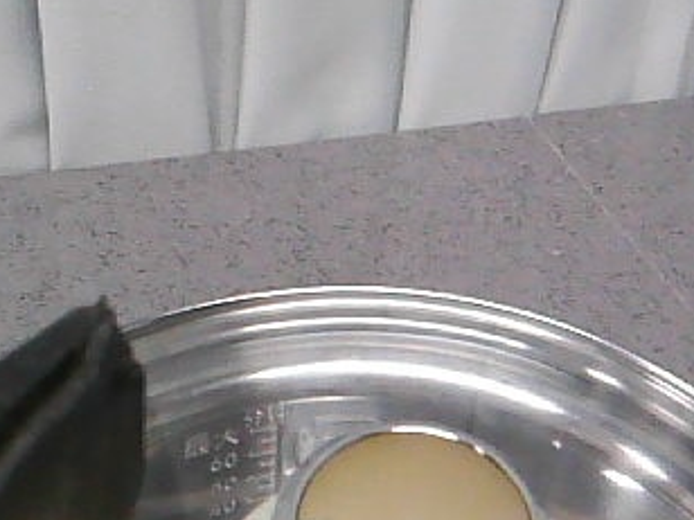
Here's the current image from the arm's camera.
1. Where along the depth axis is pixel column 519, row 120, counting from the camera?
65.6 centimeters
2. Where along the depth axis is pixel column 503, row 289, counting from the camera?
53.1 centimeters
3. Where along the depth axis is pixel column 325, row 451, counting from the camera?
19.2 centimeters
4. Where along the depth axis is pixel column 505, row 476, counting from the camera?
19.0 centimeters
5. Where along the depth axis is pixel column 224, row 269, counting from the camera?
52.8 centimeters
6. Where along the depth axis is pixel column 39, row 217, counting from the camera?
55.0 centimeters
